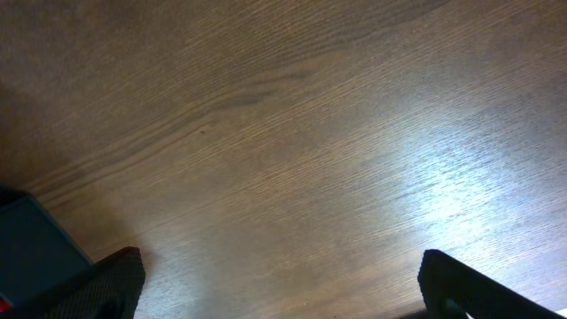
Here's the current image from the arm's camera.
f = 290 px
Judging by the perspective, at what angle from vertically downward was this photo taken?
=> about 20 deg
